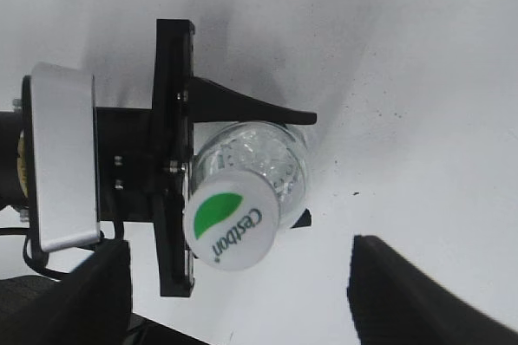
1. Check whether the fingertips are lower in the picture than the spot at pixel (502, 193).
yes
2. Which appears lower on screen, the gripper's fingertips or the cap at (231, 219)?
the gripper's fingertips
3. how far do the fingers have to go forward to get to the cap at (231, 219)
0.019 metres
